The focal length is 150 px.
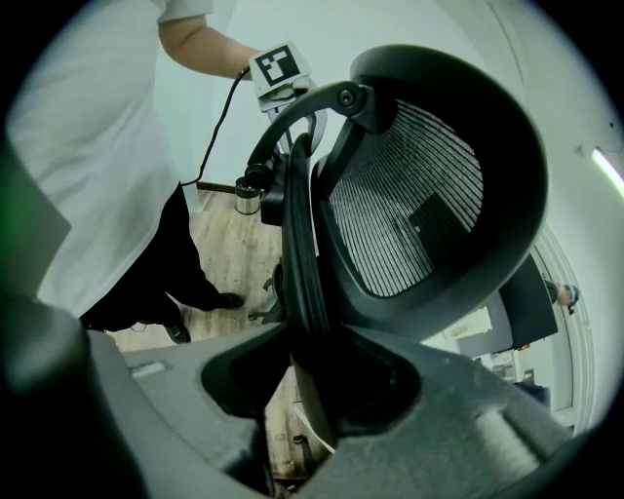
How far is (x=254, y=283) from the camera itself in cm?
120.1

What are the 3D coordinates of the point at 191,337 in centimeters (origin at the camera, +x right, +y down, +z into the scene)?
(-85.7, 62.5, 77.4)

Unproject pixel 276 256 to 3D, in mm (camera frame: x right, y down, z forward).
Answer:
(-359, 72, 1429)

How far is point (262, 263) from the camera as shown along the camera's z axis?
4.363 ft

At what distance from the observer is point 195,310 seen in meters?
0.885

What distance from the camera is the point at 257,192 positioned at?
150.0 cm

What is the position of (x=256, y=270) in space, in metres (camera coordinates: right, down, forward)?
(-0.503, 0.189, 1.273)

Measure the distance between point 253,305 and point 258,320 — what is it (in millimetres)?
126

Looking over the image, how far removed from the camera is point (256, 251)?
4.497 feet

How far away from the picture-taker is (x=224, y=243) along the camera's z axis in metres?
1.288

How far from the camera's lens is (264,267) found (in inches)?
51.86

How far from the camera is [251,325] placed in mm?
1007

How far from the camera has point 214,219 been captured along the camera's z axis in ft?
4.537
